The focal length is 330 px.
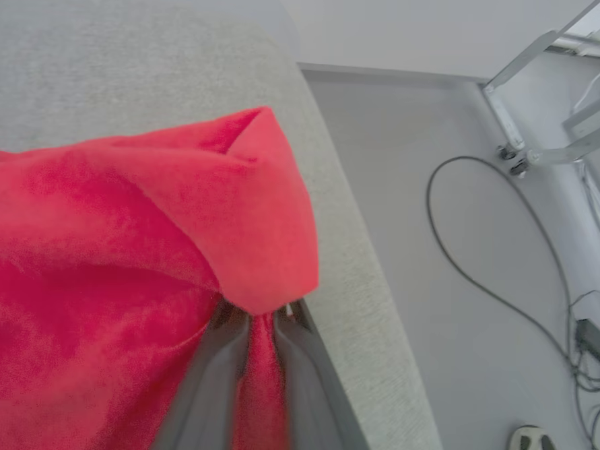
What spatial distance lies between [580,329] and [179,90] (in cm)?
88.3

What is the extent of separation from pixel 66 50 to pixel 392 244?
1.892 ft

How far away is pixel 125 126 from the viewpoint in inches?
7.67

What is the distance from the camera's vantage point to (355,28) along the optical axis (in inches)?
24.85

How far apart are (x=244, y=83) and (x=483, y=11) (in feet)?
2.27

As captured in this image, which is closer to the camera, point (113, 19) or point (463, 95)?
point (113, 19)

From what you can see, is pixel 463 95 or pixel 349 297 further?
pixel 463 95

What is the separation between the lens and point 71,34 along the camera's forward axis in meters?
0.21

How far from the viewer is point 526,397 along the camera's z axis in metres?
0.63

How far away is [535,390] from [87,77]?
0.82 meters

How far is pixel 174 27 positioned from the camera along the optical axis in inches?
10.02

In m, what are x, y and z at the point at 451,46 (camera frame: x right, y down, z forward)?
(0.332, -0.395, 0.763)

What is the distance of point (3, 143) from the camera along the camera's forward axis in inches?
6.30

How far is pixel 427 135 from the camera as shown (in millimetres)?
804

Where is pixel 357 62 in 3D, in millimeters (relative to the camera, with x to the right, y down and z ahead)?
(119, -341, 712)

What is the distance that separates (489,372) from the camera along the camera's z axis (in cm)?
62.3
